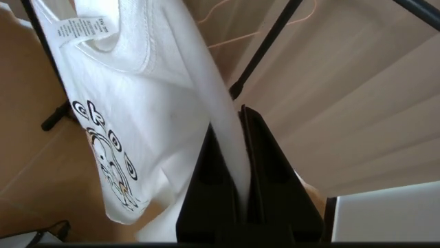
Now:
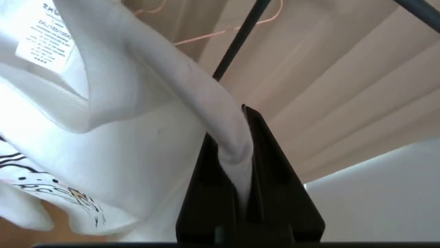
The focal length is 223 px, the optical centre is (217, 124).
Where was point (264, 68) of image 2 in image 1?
[306, 70]
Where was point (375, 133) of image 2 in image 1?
[428, 157]
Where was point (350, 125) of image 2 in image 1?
[396, 142]
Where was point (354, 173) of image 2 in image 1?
[397, 196]
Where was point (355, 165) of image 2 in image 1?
[400, 189]
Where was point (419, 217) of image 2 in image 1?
out of view
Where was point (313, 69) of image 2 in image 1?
[357, 77]
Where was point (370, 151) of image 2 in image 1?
[420, 176]
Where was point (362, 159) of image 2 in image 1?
[409, 183]
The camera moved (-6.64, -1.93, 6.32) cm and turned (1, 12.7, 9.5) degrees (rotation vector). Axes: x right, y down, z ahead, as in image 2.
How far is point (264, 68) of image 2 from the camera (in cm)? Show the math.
Same point in image 1: (306, 70)
Lens distortion: small
Corrected for the turn = (306, 70) rotated by (-1, -12.7, -9.5) degrees = (244, 68)
Disparity in x = 244 - 264 = -20 px
Pixels from centre = 244 - 217 = 27 px
Depth = (focal length · move right - pixels from centre · move ahead) / disparity = (223 · (-6.64) - 27 · 6.32) / (-20) = (-1480.72 - 170.64) / (-20) = -1651.36 / (-20) = 82.6 cm
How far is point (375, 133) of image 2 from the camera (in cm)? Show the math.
Same point in image 1: (428, 157)
Lens distortion: too large to triangulate
Depth ≈ 103.8 cm
